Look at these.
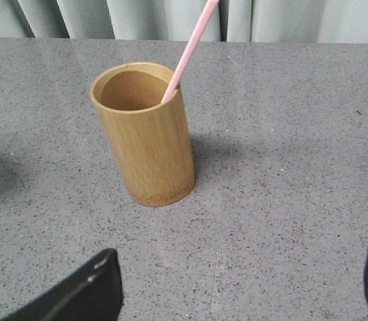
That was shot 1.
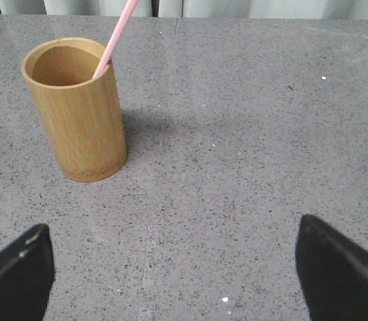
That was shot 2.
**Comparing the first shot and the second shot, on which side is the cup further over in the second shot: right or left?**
left

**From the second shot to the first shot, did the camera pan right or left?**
left

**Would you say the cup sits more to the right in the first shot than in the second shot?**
yes

